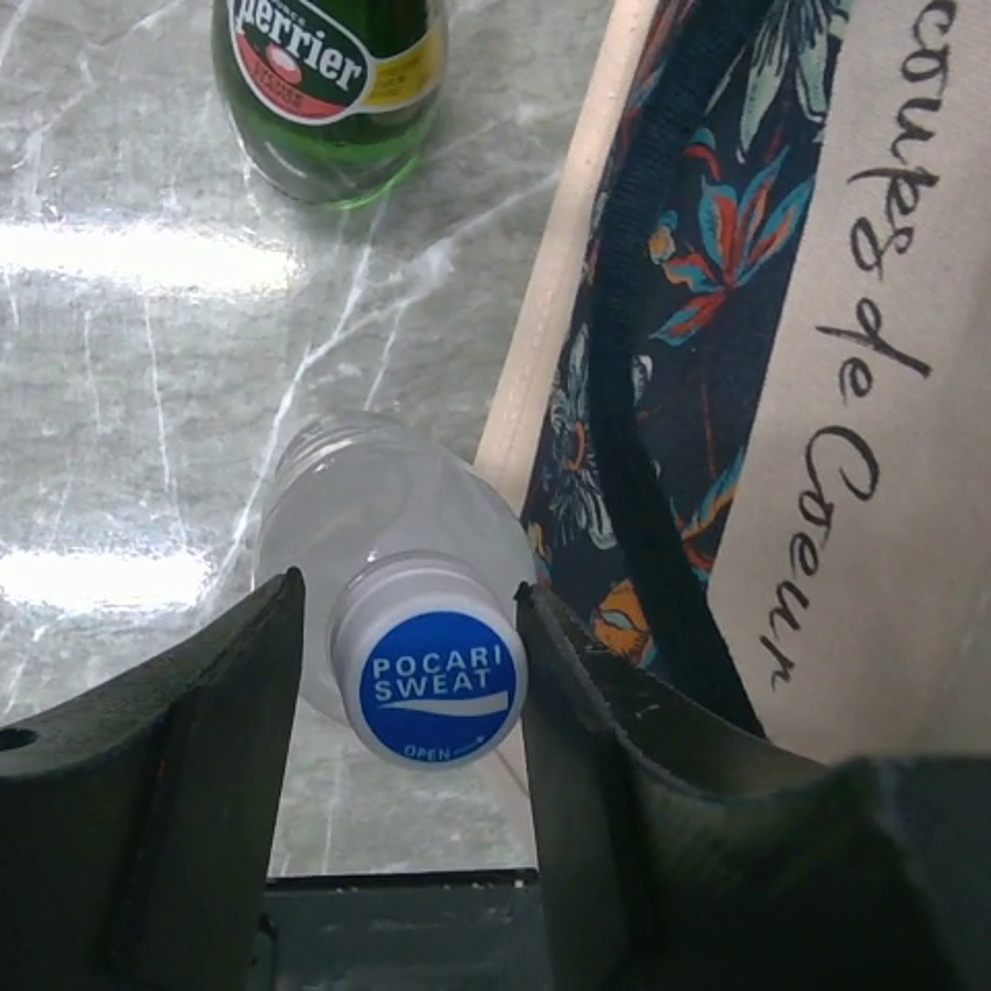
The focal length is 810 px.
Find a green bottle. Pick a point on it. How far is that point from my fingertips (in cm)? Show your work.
Where the fingertips would meet: pixel (409, 596), depth ≈ 14.9 cm
Green bottle: pixel (327, 81), depth ≈ 19.1 cm
Forward = object depth - fingertip depth = 19.1 - 14.9 = 4.2 cm
Right of the fingertips ≈ -2.1 cm
Down from the fingertips ≈ -11.8 cm
Straight-line distance = sqrt(forward^2 + right^2 + down^2) = sqrt(4.2^2 + (-2.1)^2 + (-11.8)^2) = 12.7 cm
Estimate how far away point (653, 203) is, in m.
0.229
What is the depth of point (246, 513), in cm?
32.1
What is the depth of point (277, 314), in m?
0.311
